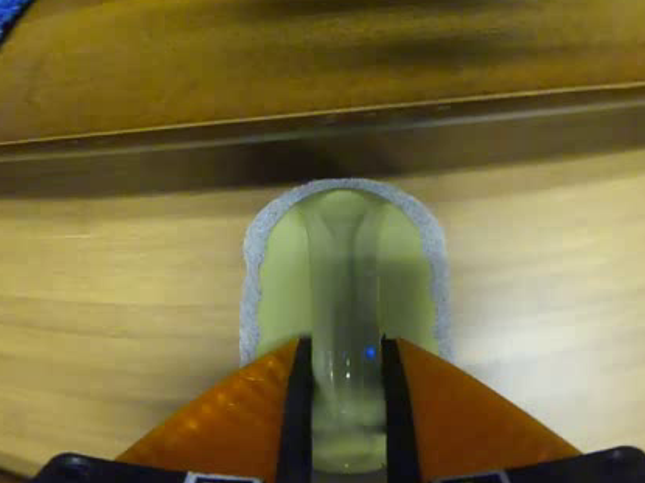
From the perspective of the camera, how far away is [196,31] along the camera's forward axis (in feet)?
0.395

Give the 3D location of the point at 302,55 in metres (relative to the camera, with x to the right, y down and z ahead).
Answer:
(-0.005, -0.050, 0.113)

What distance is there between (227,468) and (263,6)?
12.3 centimetres

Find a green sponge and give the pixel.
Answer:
[347,263]

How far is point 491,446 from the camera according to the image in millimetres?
85

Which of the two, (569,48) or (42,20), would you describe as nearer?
(569,48)

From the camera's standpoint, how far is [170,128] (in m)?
0.113

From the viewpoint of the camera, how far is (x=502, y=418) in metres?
0.094

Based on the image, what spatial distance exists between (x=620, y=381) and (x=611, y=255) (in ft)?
0.165

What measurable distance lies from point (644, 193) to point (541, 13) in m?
0.088

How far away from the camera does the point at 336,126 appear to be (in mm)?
112

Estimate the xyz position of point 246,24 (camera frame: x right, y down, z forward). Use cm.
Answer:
(-2.1, -6.3, 11.9)

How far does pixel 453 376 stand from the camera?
11.3 centimetres

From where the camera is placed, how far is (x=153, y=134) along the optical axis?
0.114 m

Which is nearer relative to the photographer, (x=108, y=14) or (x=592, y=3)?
(x=592, y=3)

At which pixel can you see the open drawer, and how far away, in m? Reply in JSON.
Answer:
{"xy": [619, 302], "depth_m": 0.149}

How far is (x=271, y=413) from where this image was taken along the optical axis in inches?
4.03

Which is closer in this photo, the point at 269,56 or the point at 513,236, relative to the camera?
the point at 269,56

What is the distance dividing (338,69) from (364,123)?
0.016 m
